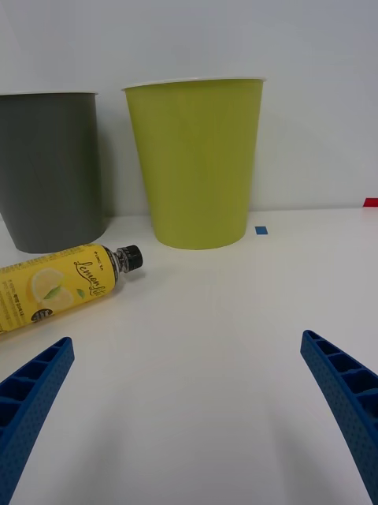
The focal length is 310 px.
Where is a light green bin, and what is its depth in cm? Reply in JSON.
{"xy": [196, 156], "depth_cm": 40.9}
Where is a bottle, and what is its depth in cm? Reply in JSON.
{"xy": [35, 289], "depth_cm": 30.5}
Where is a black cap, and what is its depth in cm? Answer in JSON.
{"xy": [134, 256], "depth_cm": 38.0}
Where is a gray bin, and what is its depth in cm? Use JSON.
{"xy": [50, 179], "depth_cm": 45.4}
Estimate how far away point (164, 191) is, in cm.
44.7
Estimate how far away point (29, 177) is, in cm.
44.4
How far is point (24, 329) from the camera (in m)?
0.323
